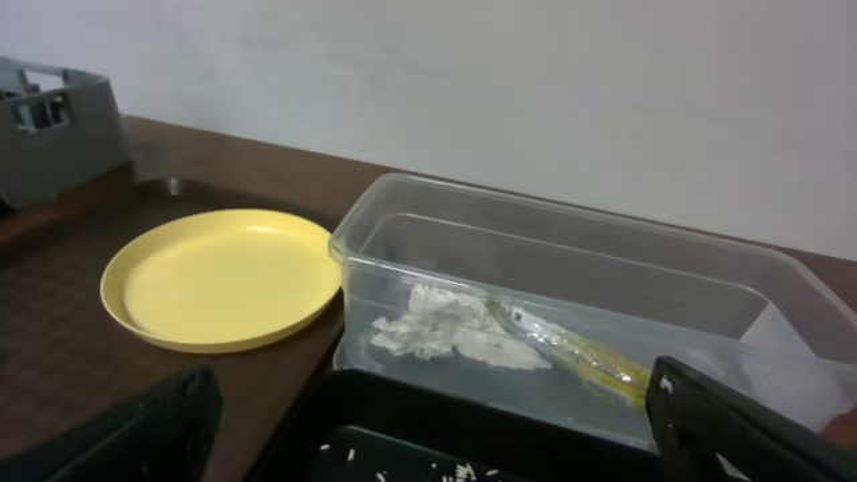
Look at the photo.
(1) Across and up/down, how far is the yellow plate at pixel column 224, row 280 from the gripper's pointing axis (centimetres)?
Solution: 17.1 left and 11.3 down
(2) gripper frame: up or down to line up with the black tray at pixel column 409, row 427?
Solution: down
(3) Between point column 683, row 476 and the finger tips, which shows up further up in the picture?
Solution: the finger tips
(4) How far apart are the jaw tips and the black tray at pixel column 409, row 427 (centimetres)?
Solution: 18.0
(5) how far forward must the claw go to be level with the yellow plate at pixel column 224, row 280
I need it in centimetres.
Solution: 24.5
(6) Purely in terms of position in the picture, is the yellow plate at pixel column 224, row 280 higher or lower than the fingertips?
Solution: higher
